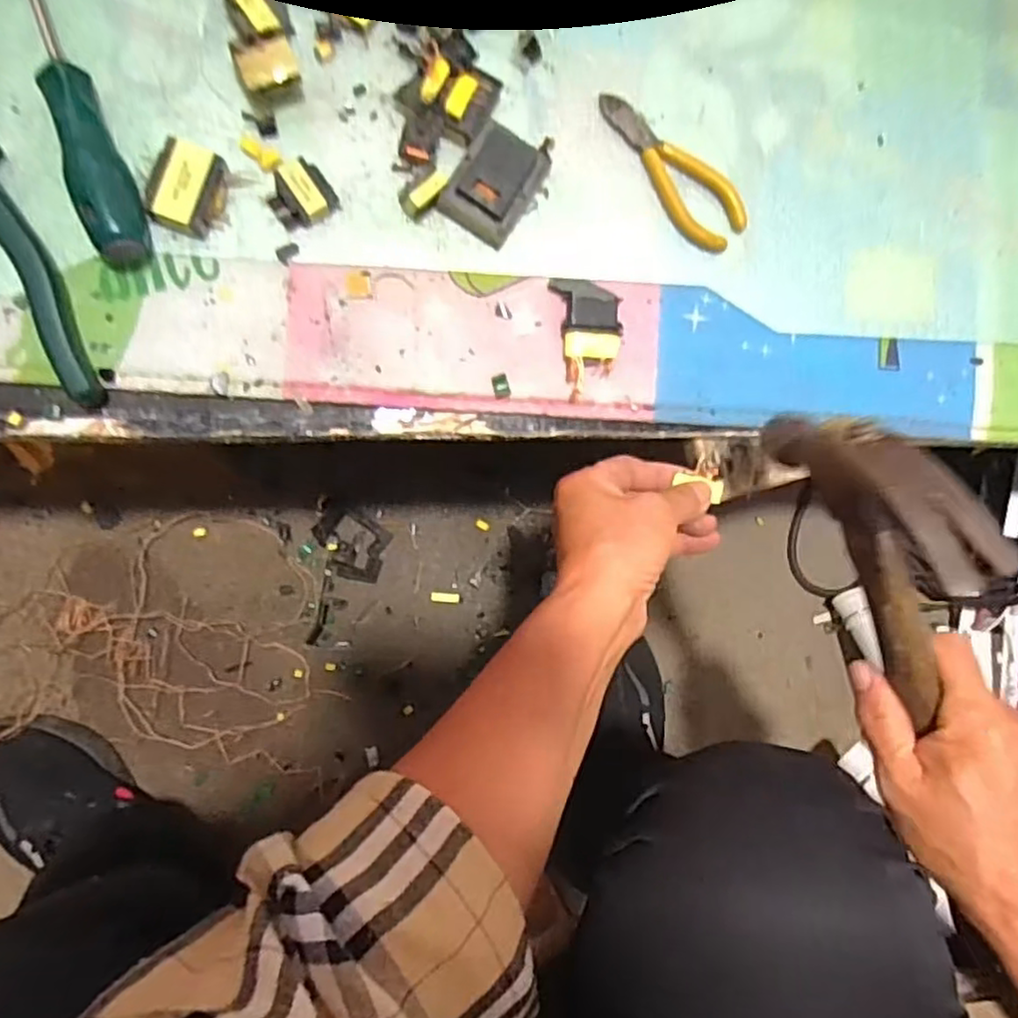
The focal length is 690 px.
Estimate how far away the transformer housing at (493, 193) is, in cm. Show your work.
Edges: (549, 140), (481, 241)
Physical size across the view ≈ 6.6 cm
Size in pixels = √((549 - 481)² + (241 - 140)²) = 122 px
Depth = focal length × physical size / size in pixels = 690 × 6.6 / 122 = 37.3 cm
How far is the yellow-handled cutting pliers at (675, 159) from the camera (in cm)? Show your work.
Edges: (600, 93), (741, 233)
Physical size across the view ≈ 11.4 cm
Size in pixels = √((741 - 600)² + (233 - 93)²) = 199 px
Depth = focal length × physical size / size in pixels = 690 × 11.4 / 199 = 39.5 cm
